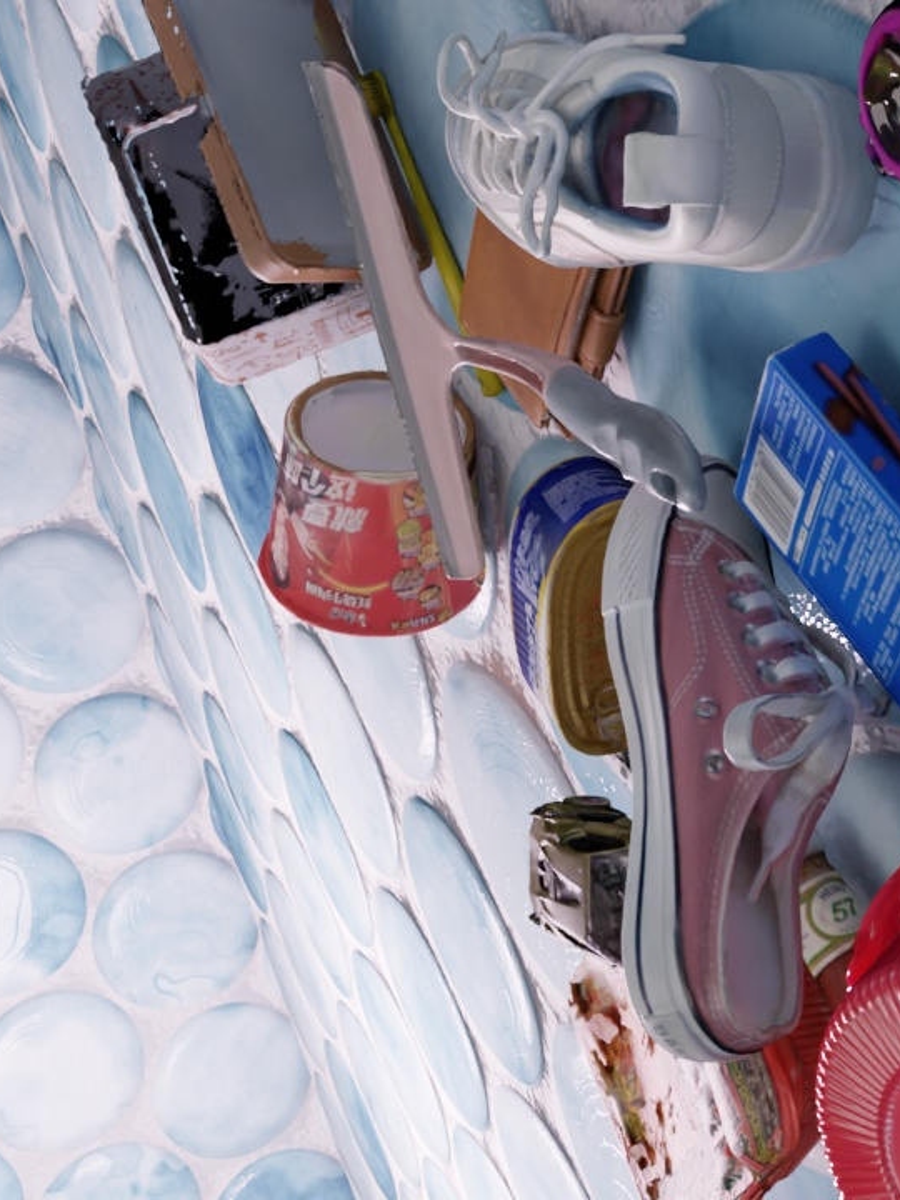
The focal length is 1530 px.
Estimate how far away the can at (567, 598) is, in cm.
72.7
